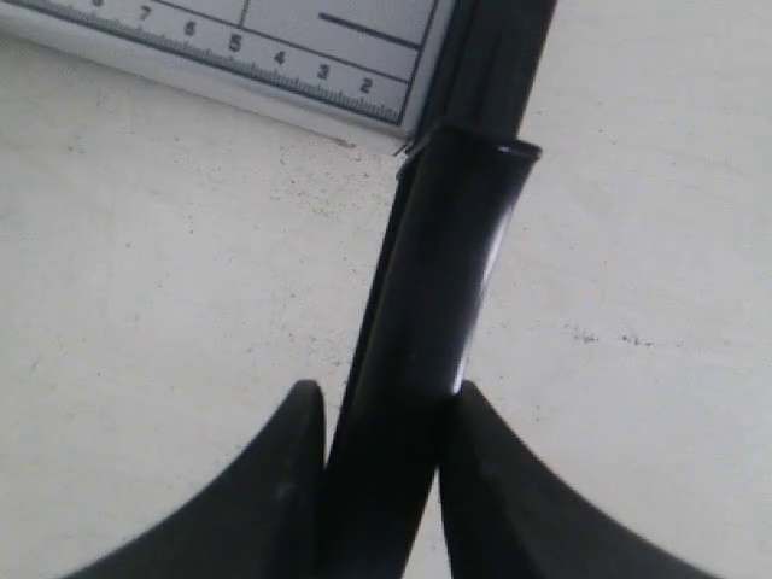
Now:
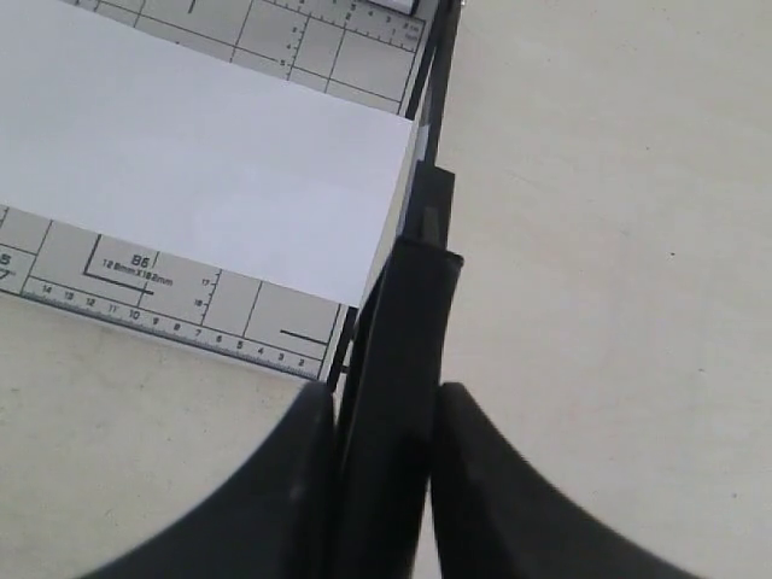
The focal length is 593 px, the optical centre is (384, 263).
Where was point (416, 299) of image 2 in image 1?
moved
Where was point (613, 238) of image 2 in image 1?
out of view
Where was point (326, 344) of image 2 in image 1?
[418, 47]
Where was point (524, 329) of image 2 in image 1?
out of view
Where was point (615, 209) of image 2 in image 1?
out of view
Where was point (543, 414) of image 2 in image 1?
out of view
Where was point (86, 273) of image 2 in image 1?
out of view
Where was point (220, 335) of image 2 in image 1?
[192, 21]
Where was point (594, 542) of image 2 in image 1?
on the gripper
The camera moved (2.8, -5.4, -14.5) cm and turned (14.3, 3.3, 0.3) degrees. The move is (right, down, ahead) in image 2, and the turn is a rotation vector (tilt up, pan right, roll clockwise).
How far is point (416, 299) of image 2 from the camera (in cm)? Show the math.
Same point in image 1: it moved, so can't triangulate
Estimated depth ≈ 10.5 cm
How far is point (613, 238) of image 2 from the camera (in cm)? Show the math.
Same point in image 1: out of view, so can't triangulate
Estimated depth ≈ 35.7 cm
